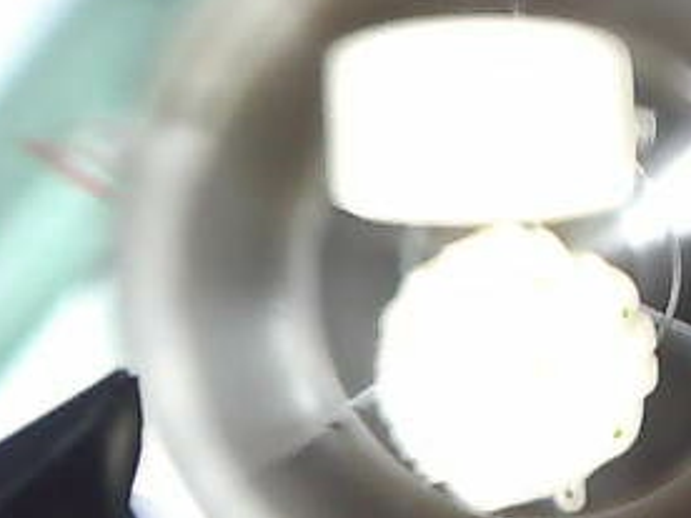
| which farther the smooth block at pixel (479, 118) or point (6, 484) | the smooth block at pixel (479, 118) |
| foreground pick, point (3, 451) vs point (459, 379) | point (3, 451) |
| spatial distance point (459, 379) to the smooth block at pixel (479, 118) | 5 centimeters |
